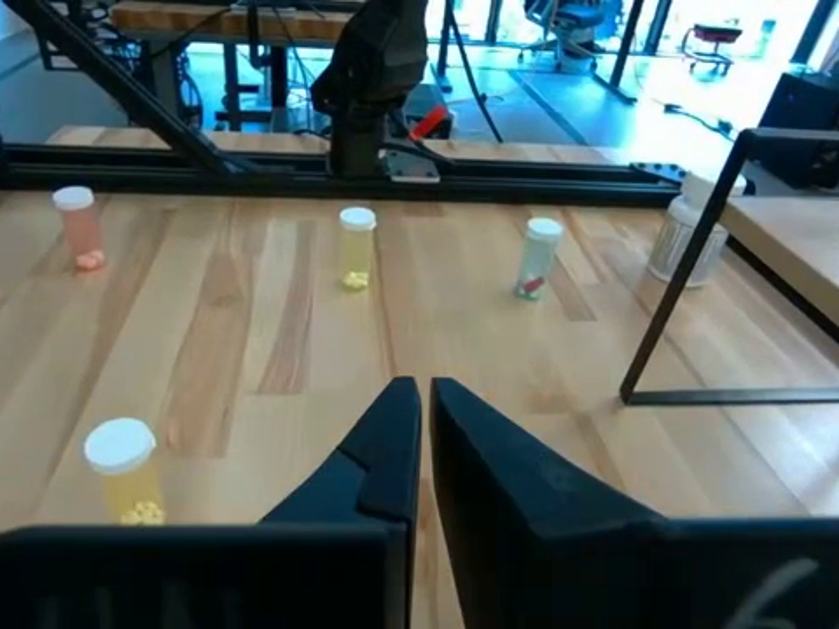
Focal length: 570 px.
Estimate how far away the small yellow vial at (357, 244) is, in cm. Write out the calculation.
Real size ≈ 6.4 cm
Edge pixels: (357, 208), (357, 289)
Apparent size = 289 − 208 = 81 px
Depth = focal length × real size / apparent size = 570 × 6.4 / 81 = 45.0 cm
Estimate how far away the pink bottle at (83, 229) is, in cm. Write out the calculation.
Real size ≈ 6.3 cm
Edge pixels: (70, 188), (96, 267)
Apparent size = √((96 − 70)² + (267 − 188)²) = 83 px
Depth = focal length × real size / apparent size = 570 × 6.3 / 83 = 43.3 cm
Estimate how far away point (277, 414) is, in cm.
33.8
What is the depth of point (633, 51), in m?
4.355
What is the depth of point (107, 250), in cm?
47.4
